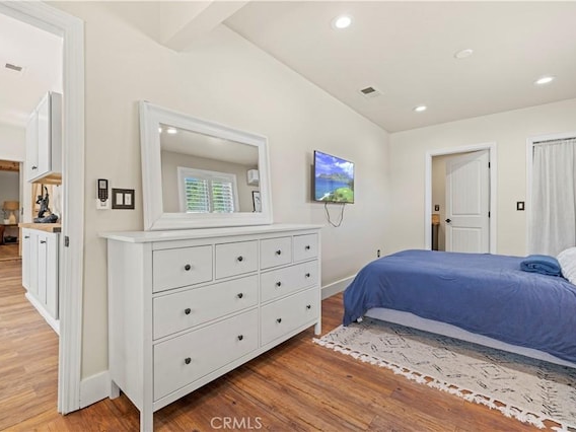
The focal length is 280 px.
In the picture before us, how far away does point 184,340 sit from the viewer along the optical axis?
143 cm

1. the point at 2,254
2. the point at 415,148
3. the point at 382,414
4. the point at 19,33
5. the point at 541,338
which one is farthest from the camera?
the point at 2,254

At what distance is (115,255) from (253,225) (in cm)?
107

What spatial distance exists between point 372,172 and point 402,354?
3080 mm

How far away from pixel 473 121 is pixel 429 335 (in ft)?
11.8

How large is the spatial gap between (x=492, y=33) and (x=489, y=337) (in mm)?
2444

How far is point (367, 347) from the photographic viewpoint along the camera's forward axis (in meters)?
2.20

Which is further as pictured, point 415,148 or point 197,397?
point 415,148

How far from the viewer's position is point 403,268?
240 cm

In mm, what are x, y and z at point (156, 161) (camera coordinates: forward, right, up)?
(1765, -852, 352)

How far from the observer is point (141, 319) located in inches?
50.7

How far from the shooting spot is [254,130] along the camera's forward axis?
2.51 meters

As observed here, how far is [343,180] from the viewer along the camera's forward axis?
3.60m

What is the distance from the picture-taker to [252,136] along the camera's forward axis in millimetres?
2417

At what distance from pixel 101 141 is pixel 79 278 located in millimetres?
782

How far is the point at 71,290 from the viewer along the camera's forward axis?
1.47 m

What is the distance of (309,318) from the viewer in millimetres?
2347

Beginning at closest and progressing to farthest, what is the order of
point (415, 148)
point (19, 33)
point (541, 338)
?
point (541, 338)
point (19, 33)
point (415, 148)

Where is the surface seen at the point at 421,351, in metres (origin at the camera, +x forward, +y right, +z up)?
(2.16, 1.03, -1.05)

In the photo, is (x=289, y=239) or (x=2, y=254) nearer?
(x=289, y=239)

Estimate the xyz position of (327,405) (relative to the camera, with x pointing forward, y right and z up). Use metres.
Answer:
(1.54, 0.22, -1.05)

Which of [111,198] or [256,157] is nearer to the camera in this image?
[111,198]

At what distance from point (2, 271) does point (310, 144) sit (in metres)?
5.51
